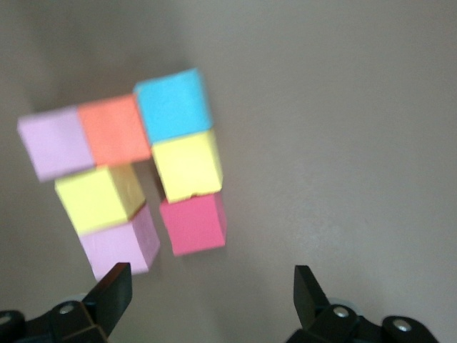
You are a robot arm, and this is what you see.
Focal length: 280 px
If someone meant to list the red block @ [195, 224] and the pink block @ [120, 245] from left to right but mistakenly went right to left, which would they name first, the pink block @ [120, 245] or the red block @ [195, 224]? the red block
Suppose the red block @ [195, 224] and the pink block @ [120, 245] swapped spots. In the image, which side of the red block @ [195, 224] would the pink block @ [120, 245] then be on: right or left? right
